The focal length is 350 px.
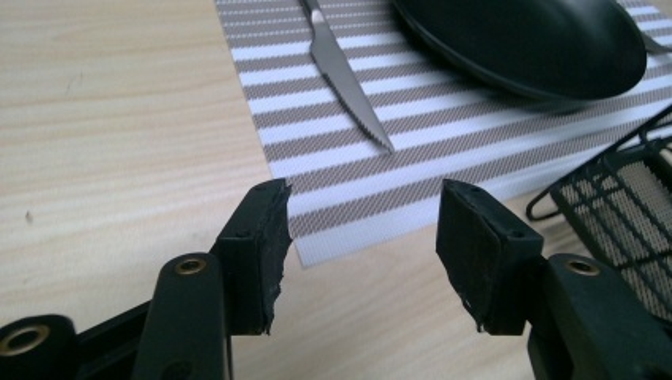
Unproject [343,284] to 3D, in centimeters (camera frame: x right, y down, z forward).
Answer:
(0.3, 4.3, 15.9)

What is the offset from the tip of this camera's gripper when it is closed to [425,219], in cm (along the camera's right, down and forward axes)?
(3.8, 0.8, 7.0)

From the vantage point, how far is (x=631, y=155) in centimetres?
15.4

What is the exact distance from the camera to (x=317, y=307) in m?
0.152

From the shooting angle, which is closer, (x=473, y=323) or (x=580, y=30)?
(x=473, y=323)

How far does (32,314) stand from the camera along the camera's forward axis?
0.434 ft

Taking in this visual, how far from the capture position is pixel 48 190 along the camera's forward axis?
0.156 m

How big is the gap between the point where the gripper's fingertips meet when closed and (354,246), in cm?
5.9

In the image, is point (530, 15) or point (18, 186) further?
point (530, 15)

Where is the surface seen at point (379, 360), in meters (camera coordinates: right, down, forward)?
(0.018, 0.072, 0.145)

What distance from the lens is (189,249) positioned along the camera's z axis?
0.154m

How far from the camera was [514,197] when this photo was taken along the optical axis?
0.202 m

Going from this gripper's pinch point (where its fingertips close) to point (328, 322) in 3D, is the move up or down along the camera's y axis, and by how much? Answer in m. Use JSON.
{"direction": "down", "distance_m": 0.050}

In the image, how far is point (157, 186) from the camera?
0.166 metres

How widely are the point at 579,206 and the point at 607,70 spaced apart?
151 millimetres

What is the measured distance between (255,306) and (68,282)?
11.2 cm

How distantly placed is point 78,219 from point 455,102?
0.738ft

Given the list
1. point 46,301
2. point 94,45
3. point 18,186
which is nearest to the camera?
point 46,301

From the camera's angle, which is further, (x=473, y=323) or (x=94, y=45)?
(x=94, y=45)

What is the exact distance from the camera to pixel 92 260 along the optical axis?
0.475 feet

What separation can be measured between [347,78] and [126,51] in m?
0.136

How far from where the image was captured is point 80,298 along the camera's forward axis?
0.449 feet

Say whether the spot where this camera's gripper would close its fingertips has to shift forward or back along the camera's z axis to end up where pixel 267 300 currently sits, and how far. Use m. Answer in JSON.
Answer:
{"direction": "back", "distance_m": 0.035}

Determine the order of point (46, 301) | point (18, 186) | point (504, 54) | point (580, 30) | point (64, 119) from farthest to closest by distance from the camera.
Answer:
point (580, 30)
point (504, 54)
point (64, 119)
point (18, 186)
point (46, 301)

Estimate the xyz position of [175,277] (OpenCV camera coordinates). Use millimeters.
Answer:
(-31, 17, 65)

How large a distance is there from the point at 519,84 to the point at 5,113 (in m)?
0.283

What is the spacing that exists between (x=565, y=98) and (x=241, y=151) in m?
0.202
